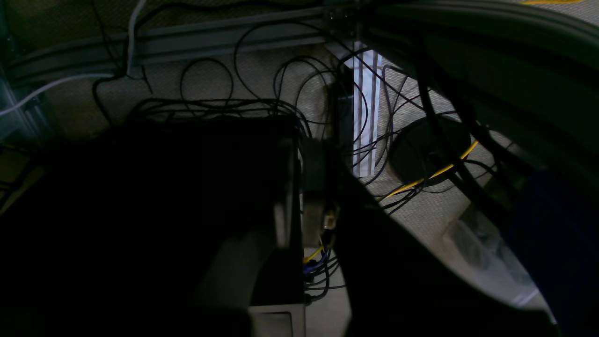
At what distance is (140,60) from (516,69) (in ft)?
2.138

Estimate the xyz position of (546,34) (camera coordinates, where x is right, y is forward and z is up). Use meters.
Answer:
(0.130, 0.134, 0.074)

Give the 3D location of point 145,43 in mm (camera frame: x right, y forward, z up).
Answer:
(-338, 535, 272)

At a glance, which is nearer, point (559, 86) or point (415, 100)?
point (559, 86)

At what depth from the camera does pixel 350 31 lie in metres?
0.533

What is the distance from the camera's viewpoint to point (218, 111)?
2.200 ft

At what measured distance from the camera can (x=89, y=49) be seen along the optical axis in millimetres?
538

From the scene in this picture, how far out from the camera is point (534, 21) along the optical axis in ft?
0.473

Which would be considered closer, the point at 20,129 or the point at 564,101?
the point at 564,101

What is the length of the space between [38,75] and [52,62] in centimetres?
5.0

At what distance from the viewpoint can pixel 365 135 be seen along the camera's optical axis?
688 mm

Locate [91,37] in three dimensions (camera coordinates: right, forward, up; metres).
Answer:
(-0.457, 0.536, 0.286)

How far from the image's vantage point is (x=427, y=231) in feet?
2.926

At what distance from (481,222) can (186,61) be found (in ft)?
3.148

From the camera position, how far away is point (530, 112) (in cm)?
14.4

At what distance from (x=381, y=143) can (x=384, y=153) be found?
3.5cm

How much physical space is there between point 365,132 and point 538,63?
0.549 metres

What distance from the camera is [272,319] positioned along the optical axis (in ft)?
0.912

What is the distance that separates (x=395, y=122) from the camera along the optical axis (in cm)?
68.5

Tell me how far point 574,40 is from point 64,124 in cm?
95.4

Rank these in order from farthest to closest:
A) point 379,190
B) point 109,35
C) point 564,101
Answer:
1. point 379,190
2. point 109,35
3. point 564,101

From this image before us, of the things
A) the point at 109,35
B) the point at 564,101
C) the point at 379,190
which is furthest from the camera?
the point at 379,190
